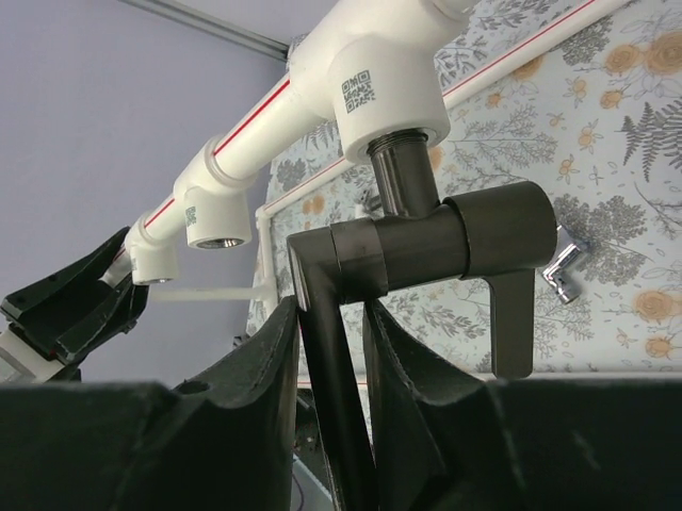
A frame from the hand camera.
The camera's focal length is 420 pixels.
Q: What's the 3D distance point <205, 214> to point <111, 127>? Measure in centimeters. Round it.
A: ~73 centimeters
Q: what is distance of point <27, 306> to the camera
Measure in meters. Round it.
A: ~0.37 meters
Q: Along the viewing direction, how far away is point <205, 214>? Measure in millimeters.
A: ~237 millimeters
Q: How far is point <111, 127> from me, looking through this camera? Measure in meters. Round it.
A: ~0.82 meters
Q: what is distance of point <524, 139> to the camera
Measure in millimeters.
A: ~497 millimeters
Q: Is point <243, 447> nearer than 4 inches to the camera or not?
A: yes
